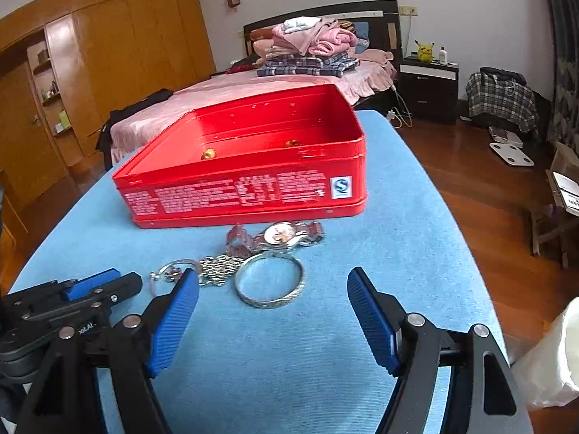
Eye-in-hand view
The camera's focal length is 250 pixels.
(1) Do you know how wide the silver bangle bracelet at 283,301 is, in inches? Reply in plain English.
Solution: Best guess: 2.0 in.
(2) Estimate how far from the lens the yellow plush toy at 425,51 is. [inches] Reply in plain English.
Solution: The yellow plush toy at 425,51 sits about 52.4 in away.
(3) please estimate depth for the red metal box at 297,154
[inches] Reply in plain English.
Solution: Somewhere near 6.9 in.
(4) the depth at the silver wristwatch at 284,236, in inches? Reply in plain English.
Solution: Looks like 7.3 in.
